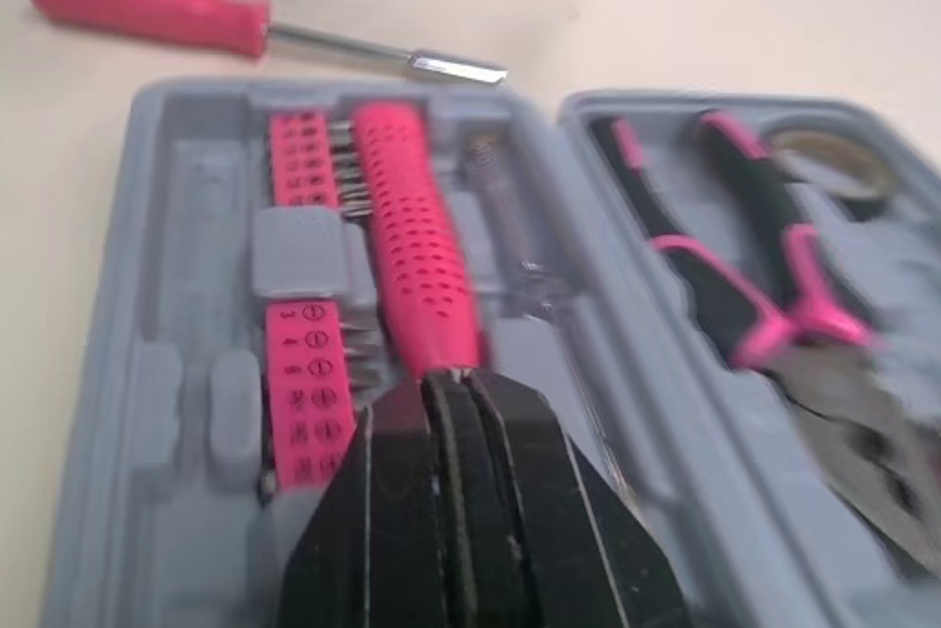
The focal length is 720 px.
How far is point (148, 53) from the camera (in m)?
0.259
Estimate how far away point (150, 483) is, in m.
0.134
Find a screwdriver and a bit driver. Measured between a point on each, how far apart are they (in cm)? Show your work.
Screwdriver: pixel (150, 10), depth ≈ 26.2 cm
Bit driver: pixel (414, 253), depth ≈ 17.4 cm
Difference across the image ≈ 13.7 cm
Depth difference = 26.2 - 17.4 = 8.8 cm
Straight-line distance = √(difference across the image² + depth difference²) = √(13.7² + 8.8²) = 16.3 cm
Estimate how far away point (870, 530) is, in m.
0.145
